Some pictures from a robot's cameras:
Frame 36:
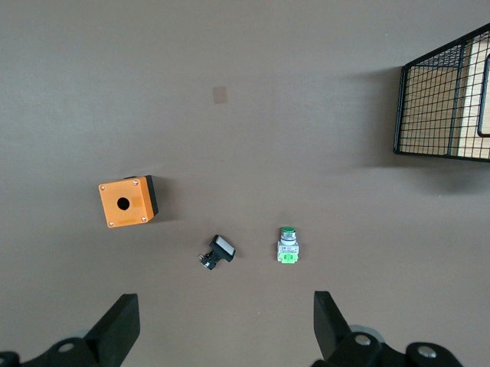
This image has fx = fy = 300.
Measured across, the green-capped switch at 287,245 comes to 4.0 cm.
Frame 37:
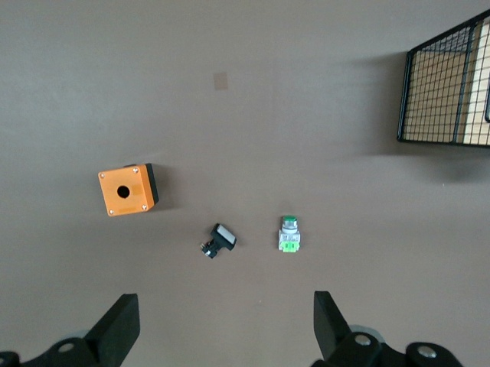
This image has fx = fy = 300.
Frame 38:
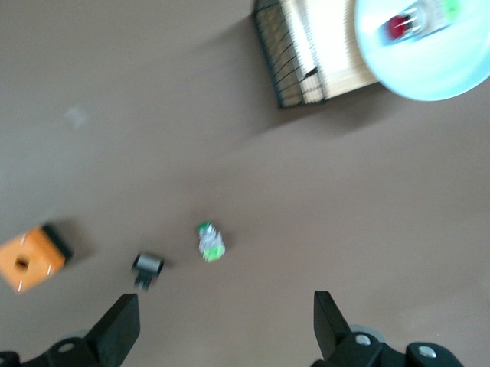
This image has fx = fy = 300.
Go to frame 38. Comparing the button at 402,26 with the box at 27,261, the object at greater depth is the box.
